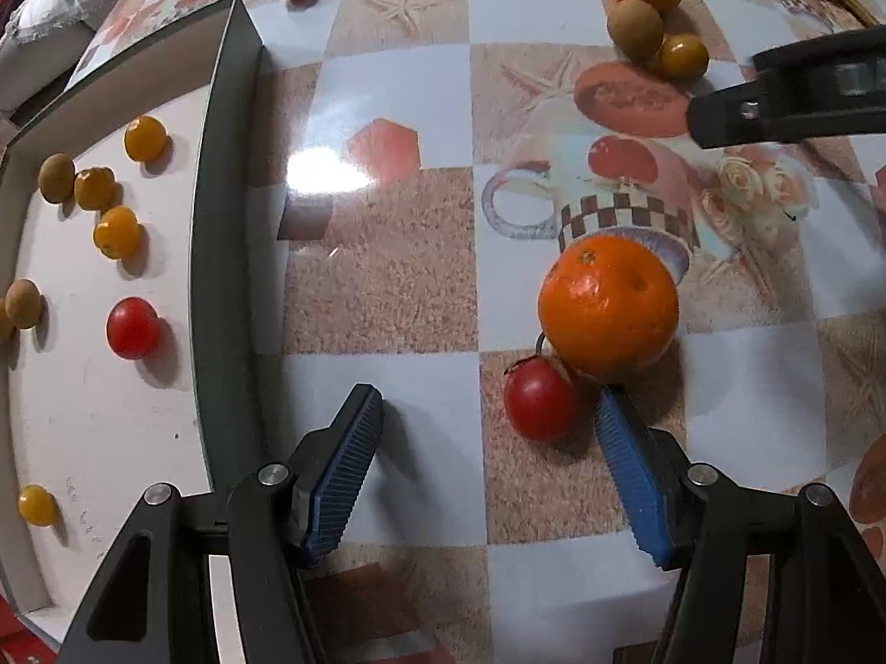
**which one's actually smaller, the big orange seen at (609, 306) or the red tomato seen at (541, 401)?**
the red tomato

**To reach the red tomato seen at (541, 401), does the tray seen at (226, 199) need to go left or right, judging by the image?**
right

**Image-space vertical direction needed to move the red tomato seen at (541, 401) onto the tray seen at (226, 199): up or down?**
up

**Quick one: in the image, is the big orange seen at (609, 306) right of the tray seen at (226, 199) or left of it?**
right

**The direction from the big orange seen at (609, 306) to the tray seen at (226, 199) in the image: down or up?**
up

